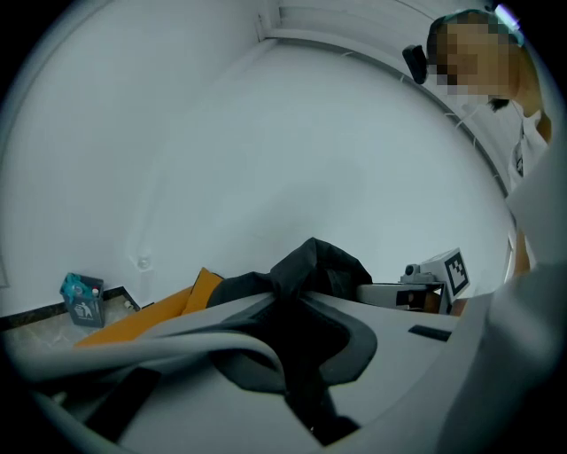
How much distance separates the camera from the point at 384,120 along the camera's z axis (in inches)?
27.83

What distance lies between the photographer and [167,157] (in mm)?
661

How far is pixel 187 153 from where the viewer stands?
667 mm

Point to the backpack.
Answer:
(323, 262)

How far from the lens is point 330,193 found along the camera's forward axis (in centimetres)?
65.7

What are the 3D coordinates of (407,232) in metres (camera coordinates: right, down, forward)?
(0.747, 0.040, 0.636)

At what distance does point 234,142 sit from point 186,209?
18.67 inches

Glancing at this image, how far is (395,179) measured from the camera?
666mm

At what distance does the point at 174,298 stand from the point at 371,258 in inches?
38.05

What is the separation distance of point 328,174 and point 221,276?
779 mm

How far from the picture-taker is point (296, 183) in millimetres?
662

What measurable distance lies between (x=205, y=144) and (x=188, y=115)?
0.349m

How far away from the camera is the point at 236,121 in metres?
0.682

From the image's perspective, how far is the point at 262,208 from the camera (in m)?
0.654

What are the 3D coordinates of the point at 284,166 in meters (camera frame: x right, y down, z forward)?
(0.003, -0.316, 0.669)
